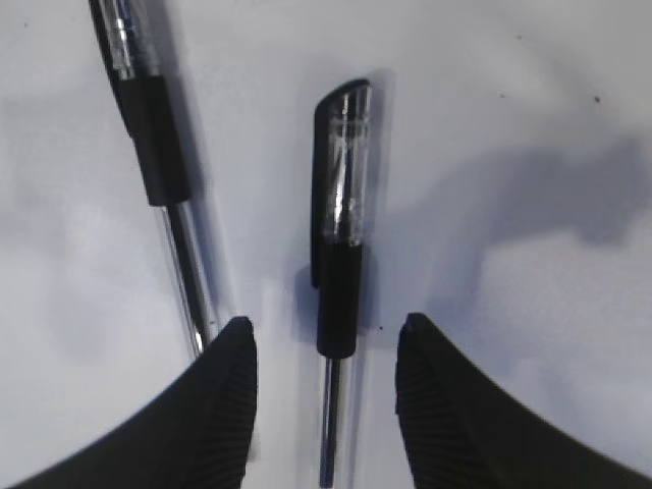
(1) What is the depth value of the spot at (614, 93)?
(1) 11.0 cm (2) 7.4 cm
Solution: (1) 11.0 cm
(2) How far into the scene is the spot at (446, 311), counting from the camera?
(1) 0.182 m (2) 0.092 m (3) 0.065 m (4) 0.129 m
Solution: (4) 0.129 m
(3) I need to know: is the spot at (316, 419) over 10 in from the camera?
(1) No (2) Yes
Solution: (1) No
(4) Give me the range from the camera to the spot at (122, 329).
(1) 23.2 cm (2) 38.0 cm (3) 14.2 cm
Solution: (3) 14.2 cm
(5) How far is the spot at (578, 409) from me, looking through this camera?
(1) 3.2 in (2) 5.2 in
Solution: (2) 5.2 in
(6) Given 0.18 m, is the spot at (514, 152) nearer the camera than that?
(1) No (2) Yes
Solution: (2) Yes
